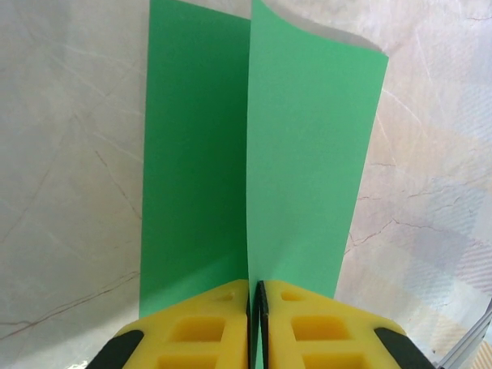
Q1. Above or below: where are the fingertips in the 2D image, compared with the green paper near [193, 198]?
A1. below

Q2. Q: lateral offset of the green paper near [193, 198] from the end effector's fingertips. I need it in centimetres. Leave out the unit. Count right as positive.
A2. -1.8

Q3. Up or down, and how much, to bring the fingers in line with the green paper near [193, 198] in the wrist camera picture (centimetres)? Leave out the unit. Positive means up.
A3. +2.6

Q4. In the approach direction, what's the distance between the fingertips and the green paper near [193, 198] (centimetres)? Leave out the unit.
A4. 1.2

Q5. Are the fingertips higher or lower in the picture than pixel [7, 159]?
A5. lower

